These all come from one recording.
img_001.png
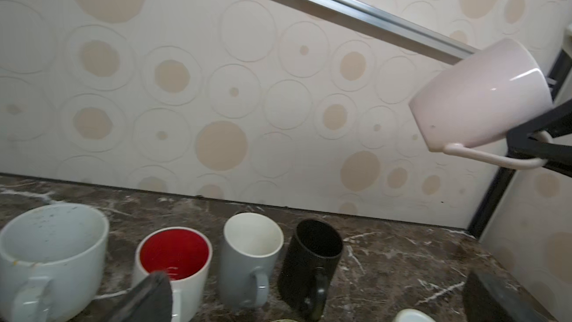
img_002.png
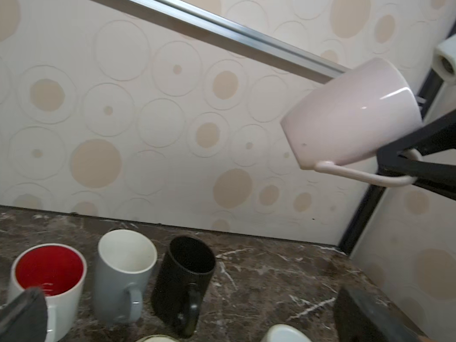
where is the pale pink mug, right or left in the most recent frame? right
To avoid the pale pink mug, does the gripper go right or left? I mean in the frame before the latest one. left
